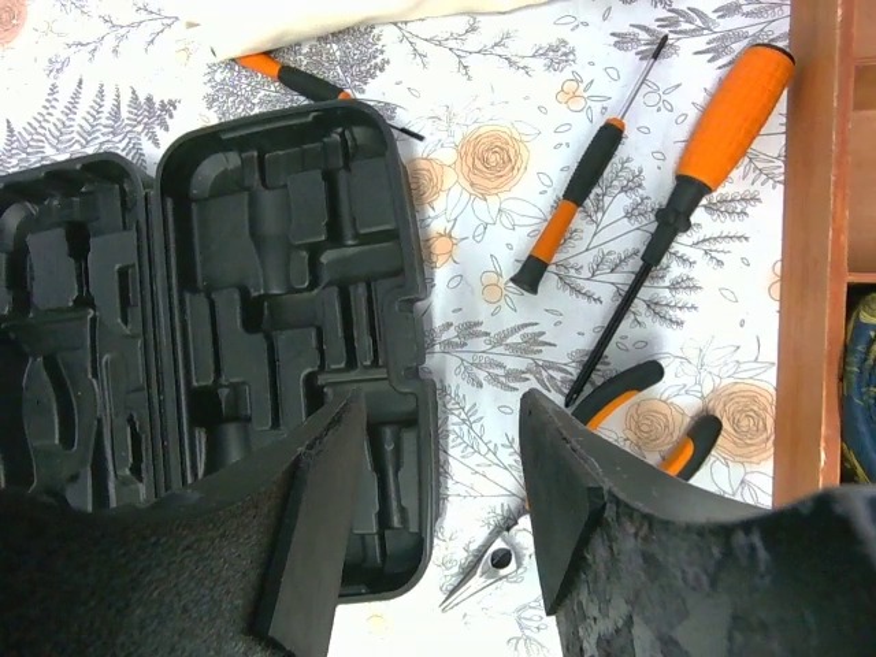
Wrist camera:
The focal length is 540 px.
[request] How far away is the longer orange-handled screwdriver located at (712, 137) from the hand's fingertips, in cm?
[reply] Roughly 18.8 cm.
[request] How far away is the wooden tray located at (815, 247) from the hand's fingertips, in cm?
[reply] Roughly 17.6 cm.
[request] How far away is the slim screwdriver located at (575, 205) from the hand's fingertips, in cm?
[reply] Roughly 15.7 cm.
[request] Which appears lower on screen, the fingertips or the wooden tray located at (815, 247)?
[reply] The fingertips.
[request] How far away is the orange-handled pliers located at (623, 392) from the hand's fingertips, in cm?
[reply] Roughly 13.2 cm.
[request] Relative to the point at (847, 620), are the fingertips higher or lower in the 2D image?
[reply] Higher.
